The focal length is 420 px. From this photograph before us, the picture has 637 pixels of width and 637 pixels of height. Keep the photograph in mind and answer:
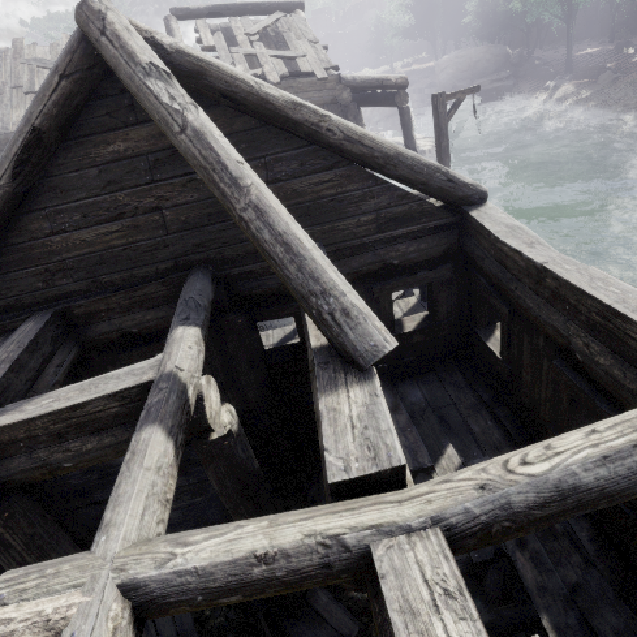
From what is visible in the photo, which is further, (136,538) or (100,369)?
(100,369)

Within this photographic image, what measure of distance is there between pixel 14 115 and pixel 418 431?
48.8 feet

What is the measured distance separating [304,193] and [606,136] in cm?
2540

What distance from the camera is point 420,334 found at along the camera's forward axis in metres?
7.46

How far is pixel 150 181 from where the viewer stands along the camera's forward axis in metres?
5.45

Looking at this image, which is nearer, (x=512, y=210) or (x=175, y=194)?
(x=175, y=194)

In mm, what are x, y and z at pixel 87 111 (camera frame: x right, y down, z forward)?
(-2790, -2514, 4983)

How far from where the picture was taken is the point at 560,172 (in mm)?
21428

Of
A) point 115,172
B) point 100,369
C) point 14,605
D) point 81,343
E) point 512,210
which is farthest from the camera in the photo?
point 512,210

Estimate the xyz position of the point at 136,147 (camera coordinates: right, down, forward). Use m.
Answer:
(-2.31, -2.17, 5.23)

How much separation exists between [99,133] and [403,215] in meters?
4.13

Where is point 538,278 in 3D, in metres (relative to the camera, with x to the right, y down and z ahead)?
(2.40, -0.45, 4.53)

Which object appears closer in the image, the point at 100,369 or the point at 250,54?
the point at 100,369

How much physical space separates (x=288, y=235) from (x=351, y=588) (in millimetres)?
2665

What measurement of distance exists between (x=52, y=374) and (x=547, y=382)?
20.7 feet

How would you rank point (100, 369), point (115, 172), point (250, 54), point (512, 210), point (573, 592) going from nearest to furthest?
point (573, 592) → point (115, 172) → point (100, 369) → point (250, 54) → point (512, 210)

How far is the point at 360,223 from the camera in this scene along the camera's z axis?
19.8ft

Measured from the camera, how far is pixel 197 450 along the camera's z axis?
4.47 metres

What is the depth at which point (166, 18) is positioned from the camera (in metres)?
15.1

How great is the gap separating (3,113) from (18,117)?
0.47 meters

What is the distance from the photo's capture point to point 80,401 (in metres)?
3.86

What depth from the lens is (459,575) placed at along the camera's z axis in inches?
80.7

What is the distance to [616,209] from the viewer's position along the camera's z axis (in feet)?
55.7
